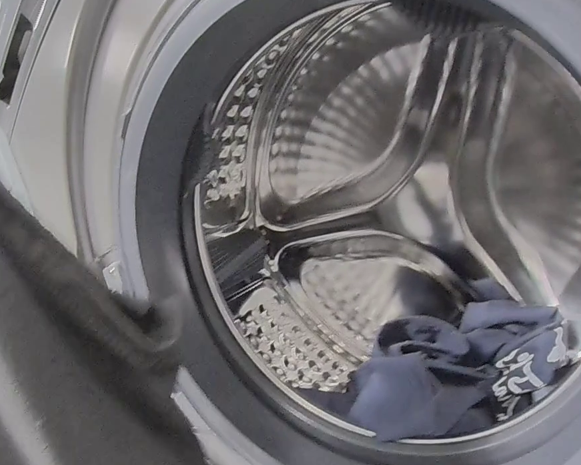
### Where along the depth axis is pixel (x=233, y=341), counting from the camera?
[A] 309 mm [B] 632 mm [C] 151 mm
A

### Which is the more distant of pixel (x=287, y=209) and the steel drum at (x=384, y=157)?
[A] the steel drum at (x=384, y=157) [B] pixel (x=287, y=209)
B

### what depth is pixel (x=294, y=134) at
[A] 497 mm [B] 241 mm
A

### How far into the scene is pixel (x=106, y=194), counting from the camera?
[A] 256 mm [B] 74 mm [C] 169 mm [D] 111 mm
A

